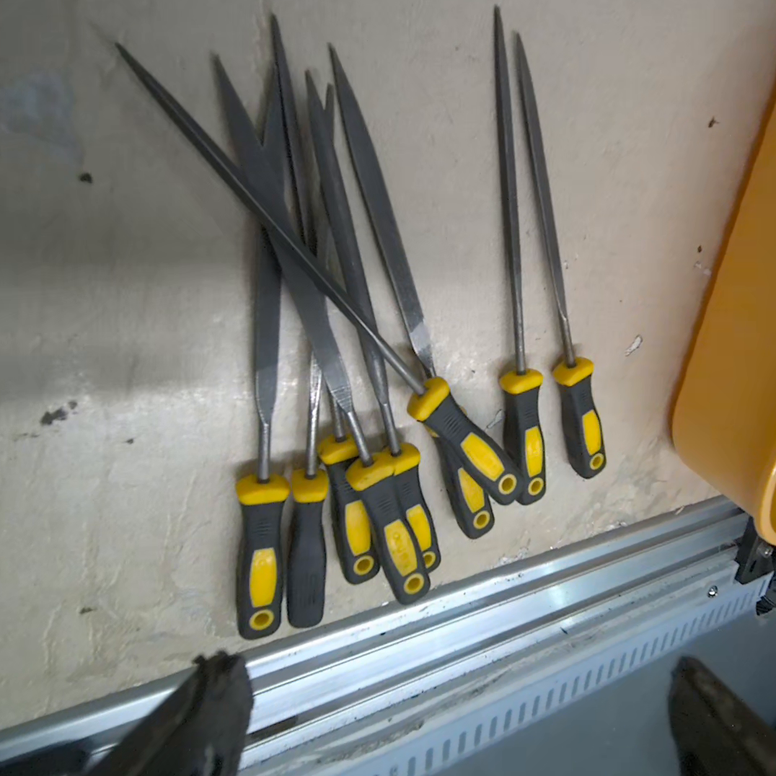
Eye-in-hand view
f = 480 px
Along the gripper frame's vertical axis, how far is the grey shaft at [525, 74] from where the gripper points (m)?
up 0.11 meters
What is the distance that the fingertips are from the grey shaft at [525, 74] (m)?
approx. 0.17 meters
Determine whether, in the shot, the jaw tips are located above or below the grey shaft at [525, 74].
below
